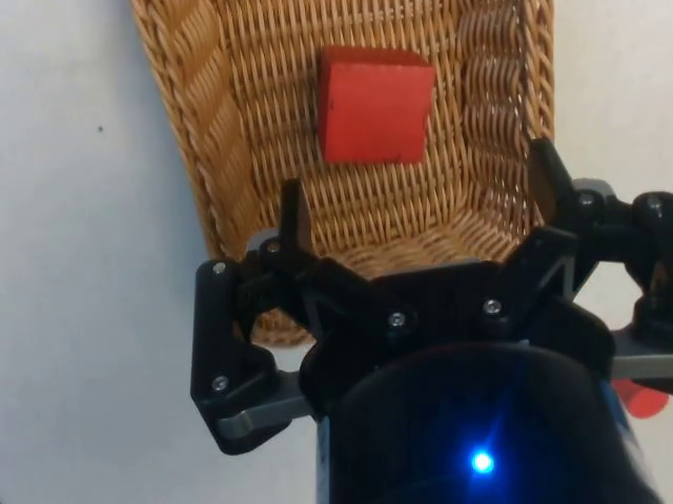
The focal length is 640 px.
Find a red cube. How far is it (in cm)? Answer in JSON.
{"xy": [374, 104], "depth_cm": 32.0}
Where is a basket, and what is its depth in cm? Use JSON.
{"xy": [235, 62], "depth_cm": 35.1}
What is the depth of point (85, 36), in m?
0.344
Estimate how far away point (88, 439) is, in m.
0.478
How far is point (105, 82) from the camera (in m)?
0.356
